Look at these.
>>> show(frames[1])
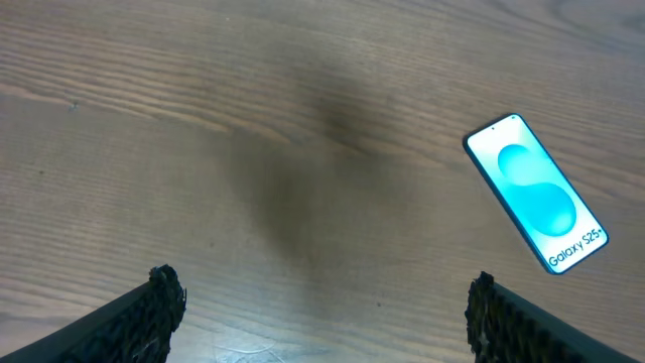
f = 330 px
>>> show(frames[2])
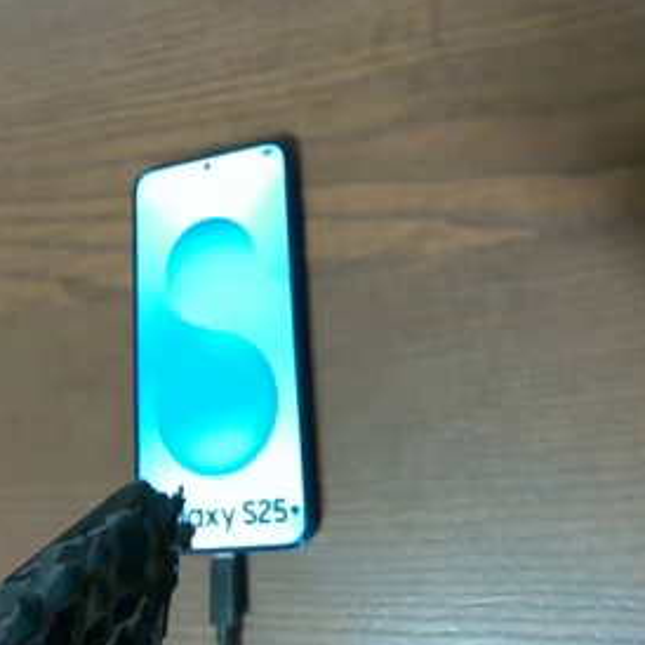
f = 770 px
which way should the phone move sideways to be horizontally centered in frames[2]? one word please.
right
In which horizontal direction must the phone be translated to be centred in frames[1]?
left
